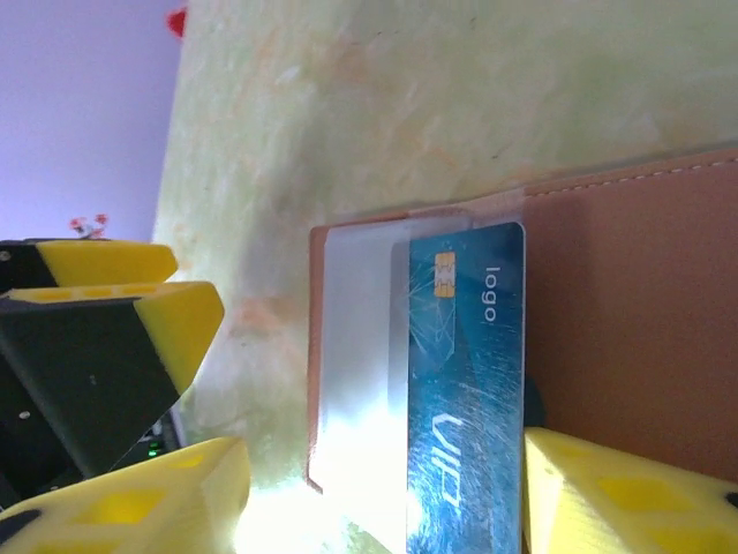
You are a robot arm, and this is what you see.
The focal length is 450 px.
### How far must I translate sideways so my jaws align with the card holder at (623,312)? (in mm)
49 millimeters to the right

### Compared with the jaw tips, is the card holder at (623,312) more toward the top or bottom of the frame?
Top

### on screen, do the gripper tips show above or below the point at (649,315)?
Below

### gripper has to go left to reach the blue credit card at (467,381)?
No

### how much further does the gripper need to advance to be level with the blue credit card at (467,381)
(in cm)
1.0 centimeters

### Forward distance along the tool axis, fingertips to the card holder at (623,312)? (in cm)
1.0 centimeters

